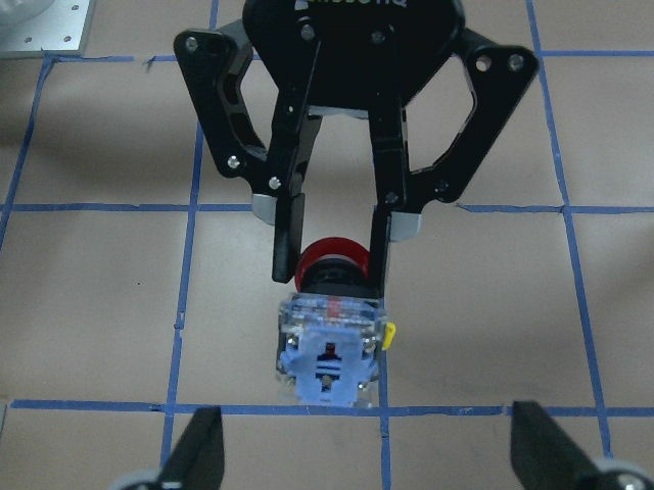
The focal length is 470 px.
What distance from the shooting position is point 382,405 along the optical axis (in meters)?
0.53

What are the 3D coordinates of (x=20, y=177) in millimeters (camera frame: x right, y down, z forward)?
(-426, -88, 641)

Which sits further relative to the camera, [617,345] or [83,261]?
[83,261]

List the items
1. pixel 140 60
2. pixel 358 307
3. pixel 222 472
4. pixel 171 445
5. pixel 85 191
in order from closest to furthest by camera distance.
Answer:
pixel 222 472
pixel 358 307
pixel 171 445
pixel 85 191
pixel 140 60

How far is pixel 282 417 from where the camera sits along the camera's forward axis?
52.8cm

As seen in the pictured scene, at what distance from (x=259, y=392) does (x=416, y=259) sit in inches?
9.60

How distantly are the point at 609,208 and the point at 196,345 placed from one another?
0.54 metres

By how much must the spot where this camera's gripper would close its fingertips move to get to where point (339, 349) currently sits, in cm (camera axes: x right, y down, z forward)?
(-0.8, -2.3, 0.2)

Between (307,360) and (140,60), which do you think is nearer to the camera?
(307,360)

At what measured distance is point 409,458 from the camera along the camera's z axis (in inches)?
20.04

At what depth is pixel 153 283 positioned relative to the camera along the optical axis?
1.918 feet

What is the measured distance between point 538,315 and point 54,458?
572 mm

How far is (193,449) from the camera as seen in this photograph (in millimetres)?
119

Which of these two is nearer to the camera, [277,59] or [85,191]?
[277,59]

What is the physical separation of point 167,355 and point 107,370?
0.231 ft

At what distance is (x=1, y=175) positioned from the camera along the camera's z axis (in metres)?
0.64

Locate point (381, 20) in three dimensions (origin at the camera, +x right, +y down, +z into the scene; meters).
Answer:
(0.017, -0.077, 0.165)

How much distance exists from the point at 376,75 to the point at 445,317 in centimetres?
43.2

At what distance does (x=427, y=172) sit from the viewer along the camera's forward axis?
7.34 inches

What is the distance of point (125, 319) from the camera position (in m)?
0.57

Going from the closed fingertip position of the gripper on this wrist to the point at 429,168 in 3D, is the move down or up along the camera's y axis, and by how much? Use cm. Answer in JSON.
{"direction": "up", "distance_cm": 8.9}

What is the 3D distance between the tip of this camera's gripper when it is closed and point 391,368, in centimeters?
39.6

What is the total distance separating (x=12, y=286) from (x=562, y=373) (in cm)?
67.0

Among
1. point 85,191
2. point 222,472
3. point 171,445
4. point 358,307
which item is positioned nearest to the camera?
point 222,472

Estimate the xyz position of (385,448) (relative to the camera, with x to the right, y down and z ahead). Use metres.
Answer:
(0.057, 0.225, 0.513)

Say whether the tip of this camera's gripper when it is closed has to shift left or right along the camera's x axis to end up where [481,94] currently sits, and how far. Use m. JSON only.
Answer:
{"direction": "right", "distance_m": 0.043}

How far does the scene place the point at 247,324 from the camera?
0.56 meters
